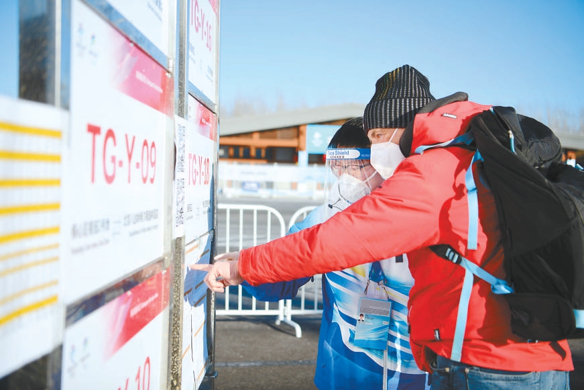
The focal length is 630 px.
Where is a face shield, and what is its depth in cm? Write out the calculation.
Location: (348, 177)
Edges: (329, 215), (361, 148)
Span in pixels = √((361 - 329)² + (215 - 148)²) = 74 px
Physical span ≈ 20.2 cm
Depth = focal length × physical span / span in pixels = 630 × 20.2 / 74 = 172.0 cm
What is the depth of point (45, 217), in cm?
88.3
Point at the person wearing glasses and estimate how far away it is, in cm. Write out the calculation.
Location: (355, 286)
Edges: (338, 129), (367, 386)
Span in pixels = √((367 - 338)² + (386 - 129)²) = 259 px
Physical span ≈ 66.9 cm
Depth = focal length × physical span / span in pixels = 630 × 66.9 / 259 = 162.7 cm
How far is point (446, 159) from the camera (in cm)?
119.5
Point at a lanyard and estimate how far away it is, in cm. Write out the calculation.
Location: (377, 277)
Edges: (373, 262), (387, 300)
Span in pixels = √((387 - 373)² + (300 - 262)²) = 40 px
Physical span ≈ 10.4 cm
Depth = focal length × physical span / span in pixels = 630 × 10.4 / 40 = 163.8 cm
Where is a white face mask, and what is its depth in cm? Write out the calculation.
Location: (386, 157)
Edges: (383, 178), (395, 129)
Span in pixels = √((395 - 383)² + (178 - 129)²) = 50 px
Physical span ≈ 12.0 cm
Depth = focal length × physical span / span in pixels = 630 × 12.0 / 50 = 151.2 cm
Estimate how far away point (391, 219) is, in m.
1.171
